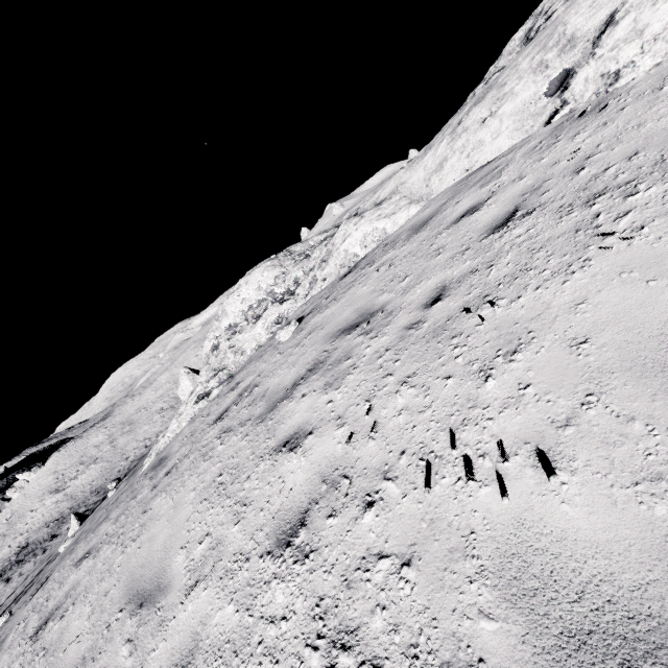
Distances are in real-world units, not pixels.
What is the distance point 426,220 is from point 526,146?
6.06ft

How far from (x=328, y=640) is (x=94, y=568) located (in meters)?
5.51

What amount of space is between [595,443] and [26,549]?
5827 cm

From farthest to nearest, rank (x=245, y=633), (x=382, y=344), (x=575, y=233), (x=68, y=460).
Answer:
(x=68, y=460) → (x=382, y=344) → (x=575, y=233) → (x=245, y=633)

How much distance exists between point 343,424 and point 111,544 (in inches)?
209

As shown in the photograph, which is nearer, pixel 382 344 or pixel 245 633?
pixel 245 633

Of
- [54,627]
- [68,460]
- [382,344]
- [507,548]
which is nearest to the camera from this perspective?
[507,548]

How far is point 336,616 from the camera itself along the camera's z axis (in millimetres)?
2158

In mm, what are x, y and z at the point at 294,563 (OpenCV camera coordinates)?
(-312, 1829, 2666)

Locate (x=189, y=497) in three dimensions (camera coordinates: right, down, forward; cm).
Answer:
(-203, 230, 470)

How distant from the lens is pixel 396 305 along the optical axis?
4520 mm

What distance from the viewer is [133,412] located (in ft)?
209

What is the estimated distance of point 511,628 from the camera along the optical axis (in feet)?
5.11

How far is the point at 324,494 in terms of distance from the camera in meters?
2.94

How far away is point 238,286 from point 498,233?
9.22 metres

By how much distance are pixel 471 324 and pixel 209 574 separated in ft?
11.6

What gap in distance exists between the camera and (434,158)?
26.5ft

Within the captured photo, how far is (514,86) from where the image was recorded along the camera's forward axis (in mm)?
6633

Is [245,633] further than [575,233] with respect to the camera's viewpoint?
No

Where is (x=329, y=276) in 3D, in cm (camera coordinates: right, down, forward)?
(-12, -153, 880)

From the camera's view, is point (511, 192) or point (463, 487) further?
point (511, 192)

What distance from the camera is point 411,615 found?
1873 mm

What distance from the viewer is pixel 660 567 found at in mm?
1374
